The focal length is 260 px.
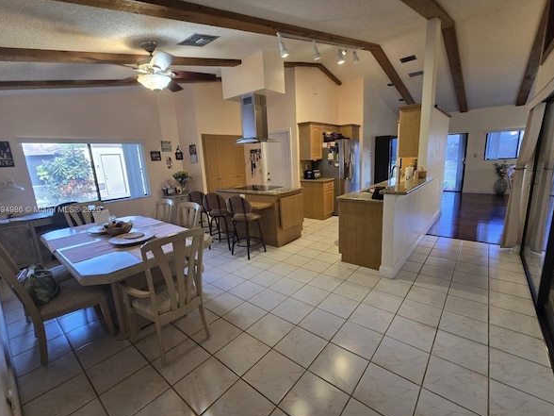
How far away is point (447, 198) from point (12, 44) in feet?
29.8

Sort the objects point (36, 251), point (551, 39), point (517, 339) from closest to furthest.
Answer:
point (517, 339), point (551, 39), point (36, 251)

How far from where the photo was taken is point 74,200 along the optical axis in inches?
192

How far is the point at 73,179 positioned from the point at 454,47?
7.38 meters

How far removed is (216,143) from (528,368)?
19.7 feet

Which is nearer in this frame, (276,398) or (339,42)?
(276,398)

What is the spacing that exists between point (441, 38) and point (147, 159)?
6162 millimetres

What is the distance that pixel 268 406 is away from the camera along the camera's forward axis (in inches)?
61.5

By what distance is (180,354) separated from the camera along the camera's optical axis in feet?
6.56

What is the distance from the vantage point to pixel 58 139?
4.54 meters

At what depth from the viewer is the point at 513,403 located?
1.48 m

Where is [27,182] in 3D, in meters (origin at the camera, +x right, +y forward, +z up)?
(-4.02, 4.25, 0.41)

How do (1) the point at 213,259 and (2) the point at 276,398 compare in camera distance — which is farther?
(1) the point at 213,259

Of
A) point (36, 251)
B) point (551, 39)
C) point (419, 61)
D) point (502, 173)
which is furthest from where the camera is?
point (502, 173)

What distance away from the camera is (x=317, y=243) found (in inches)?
169

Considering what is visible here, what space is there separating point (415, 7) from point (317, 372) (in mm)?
4108

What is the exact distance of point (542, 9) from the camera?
138 inches

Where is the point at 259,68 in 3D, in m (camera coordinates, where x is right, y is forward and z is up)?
(-0.27, 4.12, 2.21)

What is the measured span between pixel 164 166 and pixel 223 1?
14.0 ft

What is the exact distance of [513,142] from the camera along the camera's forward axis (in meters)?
7.51

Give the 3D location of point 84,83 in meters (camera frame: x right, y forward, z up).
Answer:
(-2.99, 4.09, 1.93)

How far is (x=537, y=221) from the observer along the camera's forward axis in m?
3.16

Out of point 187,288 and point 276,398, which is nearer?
point 276,398
